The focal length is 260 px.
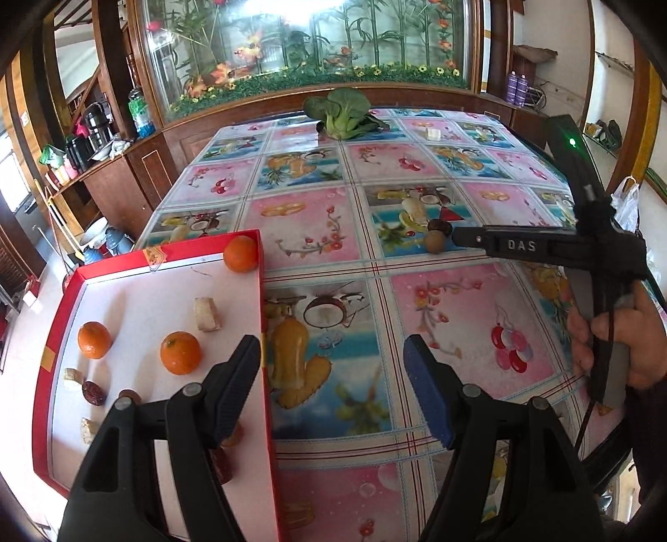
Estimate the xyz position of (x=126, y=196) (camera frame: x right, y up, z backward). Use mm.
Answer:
(-1177, 455, -1083)

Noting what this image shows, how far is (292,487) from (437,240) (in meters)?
0.229

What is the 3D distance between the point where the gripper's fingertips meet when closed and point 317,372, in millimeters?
52

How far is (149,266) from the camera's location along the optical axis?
0.228 meters

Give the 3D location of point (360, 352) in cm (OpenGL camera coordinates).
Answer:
(2.1, -5.5, -17.7)

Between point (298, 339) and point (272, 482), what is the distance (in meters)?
0.108

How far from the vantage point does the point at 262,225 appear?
28.1 centimetres

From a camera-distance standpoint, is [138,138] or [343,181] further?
[138,138]

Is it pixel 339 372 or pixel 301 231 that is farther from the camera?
pixel 301 231

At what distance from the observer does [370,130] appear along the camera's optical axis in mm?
436

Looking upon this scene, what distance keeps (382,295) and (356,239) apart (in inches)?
2.83

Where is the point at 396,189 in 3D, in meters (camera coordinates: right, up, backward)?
(0.084, 0.108, -0.307)

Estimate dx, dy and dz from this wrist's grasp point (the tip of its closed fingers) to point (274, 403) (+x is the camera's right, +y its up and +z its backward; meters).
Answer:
(-0.037, -0.052, -0.024)

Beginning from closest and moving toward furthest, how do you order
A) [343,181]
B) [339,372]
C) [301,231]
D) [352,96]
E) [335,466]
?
[335,466]
[339,372]
[301,231]
[343,181]
[352,96]

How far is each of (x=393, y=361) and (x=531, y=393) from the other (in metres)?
0.117

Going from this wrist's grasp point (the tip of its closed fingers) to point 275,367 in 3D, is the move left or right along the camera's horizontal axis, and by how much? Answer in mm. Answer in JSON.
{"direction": "left", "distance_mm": 39}

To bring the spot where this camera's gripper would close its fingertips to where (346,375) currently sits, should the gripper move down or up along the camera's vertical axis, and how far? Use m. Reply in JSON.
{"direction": "down", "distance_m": 0.034}

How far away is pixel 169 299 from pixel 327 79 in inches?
51.78

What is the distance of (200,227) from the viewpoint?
0.290 metres

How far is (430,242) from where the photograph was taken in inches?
8.87

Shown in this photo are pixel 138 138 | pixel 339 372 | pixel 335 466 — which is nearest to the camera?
pixel 335 466

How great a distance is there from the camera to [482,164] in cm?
35.9

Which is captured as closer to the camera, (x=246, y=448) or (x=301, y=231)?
(x=246, y=448)

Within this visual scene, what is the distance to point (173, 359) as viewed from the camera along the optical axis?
14.4 centimetres

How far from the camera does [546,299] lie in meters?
0.184

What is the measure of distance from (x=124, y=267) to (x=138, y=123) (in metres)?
1.312

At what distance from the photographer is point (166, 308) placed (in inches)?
7.89
